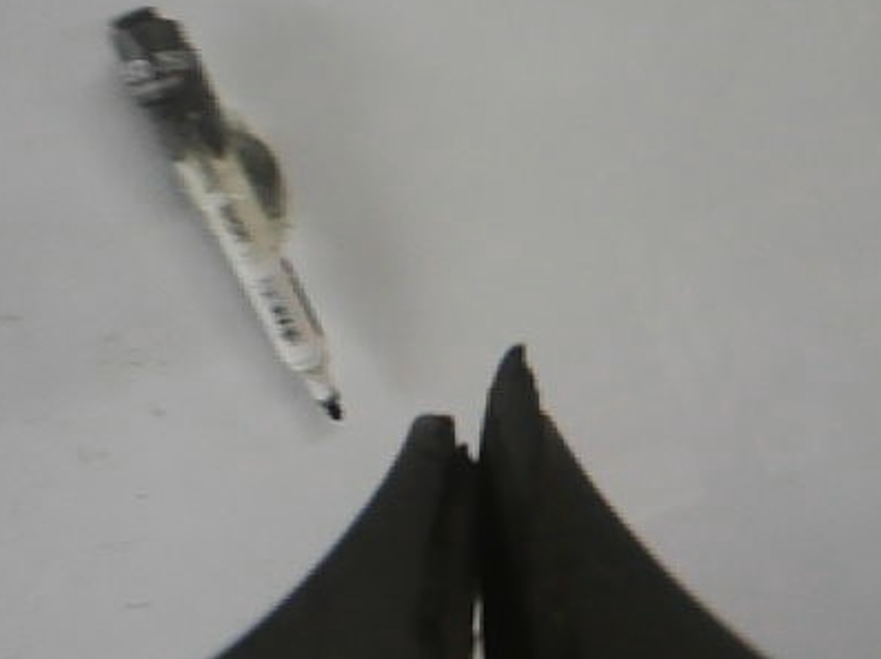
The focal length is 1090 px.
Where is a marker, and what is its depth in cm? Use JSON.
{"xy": [227, 169], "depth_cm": 31.2}
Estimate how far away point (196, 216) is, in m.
0.339
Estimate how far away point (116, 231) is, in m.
0.335
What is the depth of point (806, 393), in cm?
40.5
